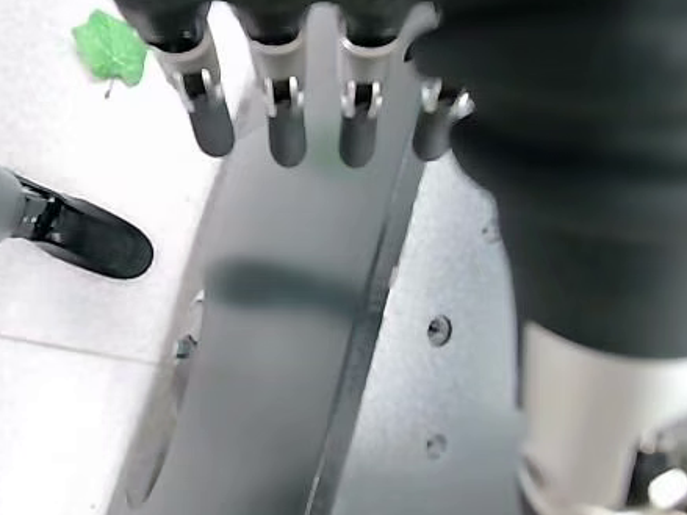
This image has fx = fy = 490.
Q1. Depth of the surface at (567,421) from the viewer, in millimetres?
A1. 71 mm

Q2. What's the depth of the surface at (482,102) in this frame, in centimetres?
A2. 6.2 cm

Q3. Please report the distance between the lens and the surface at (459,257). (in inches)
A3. 7.3 in

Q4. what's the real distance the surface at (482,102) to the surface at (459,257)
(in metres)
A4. 0.126 m

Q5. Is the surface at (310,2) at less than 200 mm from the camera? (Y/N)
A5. Y

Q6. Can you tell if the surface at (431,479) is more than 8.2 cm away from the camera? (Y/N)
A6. Y

